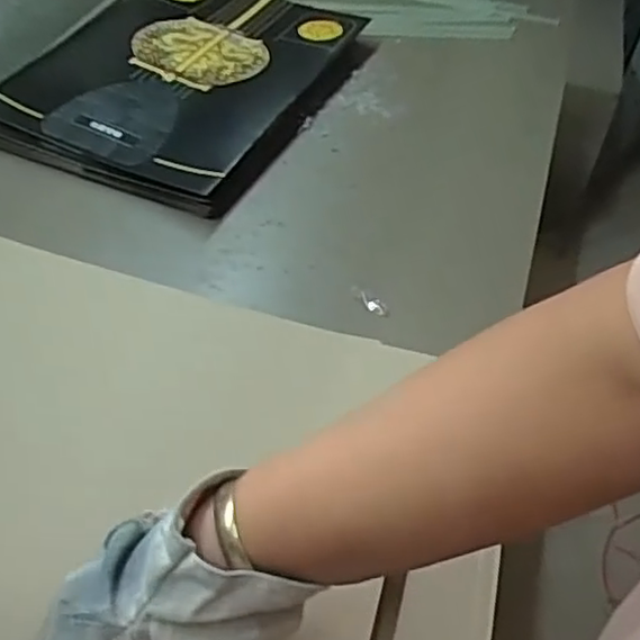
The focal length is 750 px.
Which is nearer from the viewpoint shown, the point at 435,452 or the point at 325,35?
the point at 435,452

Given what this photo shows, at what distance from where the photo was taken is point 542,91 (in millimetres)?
1050

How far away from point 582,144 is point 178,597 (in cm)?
150.4

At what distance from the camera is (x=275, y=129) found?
0.758 meters

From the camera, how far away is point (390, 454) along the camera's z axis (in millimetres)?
327

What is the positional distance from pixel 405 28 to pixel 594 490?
0.826m

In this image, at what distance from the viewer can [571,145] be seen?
1563mm

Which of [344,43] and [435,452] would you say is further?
[344,43]

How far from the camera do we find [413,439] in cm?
32.4

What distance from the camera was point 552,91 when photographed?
1061mm

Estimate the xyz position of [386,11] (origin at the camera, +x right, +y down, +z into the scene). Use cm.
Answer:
(9.1, -42.3, 101.2)

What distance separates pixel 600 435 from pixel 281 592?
0.511 feet

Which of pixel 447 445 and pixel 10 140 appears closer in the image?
pixel 447 445

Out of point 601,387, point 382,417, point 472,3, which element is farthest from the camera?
point 472,3

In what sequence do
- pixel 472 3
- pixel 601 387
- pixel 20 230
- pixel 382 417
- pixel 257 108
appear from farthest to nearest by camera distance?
pixel 472 3 > pixel 257 108 > pixel 20 230 > pixel 382 417 > pixel 601 387

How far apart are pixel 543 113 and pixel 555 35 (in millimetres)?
109

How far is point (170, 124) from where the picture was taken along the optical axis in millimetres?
769

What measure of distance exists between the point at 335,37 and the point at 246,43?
111mm

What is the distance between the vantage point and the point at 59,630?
1.100ft

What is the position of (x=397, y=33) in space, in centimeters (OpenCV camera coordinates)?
(10.3, -38.2, 98.3)

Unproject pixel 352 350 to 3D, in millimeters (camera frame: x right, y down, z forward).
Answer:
(25, 23, 568)

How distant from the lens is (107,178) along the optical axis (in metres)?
0.717

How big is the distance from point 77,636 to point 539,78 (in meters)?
0.954
